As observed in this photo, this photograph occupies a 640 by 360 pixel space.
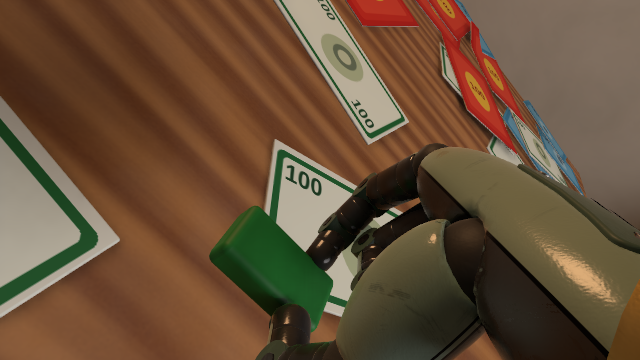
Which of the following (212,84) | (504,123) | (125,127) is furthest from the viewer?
(504,123)

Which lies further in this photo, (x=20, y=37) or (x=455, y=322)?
(x=20, y=37)

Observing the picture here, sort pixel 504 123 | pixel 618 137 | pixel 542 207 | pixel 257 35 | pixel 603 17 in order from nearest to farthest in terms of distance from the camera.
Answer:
pixel 542 207
pixel 257 35
pixel 504 123
pixel 603 17
pixel 618 137

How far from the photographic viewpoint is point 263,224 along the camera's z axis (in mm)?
138

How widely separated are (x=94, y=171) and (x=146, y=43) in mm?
115

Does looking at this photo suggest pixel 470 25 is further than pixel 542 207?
Yes

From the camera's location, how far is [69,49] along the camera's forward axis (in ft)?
0.77

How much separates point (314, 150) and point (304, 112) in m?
0.04

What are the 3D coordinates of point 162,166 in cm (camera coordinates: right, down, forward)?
(-9.9, -0.8, 24.2)

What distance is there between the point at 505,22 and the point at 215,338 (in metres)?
1.79

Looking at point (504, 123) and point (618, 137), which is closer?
point (504, 123)

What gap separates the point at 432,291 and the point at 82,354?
6.72 inches

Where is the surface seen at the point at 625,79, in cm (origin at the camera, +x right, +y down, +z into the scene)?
(125.6, -41.3, 158.6)

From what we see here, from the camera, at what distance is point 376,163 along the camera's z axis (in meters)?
0.42

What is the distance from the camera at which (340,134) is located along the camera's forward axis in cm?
39.9

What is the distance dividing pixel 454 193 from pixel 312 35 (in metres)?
0.40

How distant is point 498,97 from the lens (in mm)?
953

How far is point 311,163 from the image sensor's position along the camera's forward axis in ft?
1.11

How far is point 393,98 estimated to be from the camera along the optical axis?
0.52 metres

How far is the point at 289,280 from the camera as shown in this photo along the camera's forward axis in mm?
134

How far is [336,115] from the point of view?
1.346 feet

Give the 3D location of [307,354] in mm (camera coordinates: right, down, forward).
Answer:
(-3, 44, 98)

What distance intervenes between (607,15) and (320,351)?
190.6cm
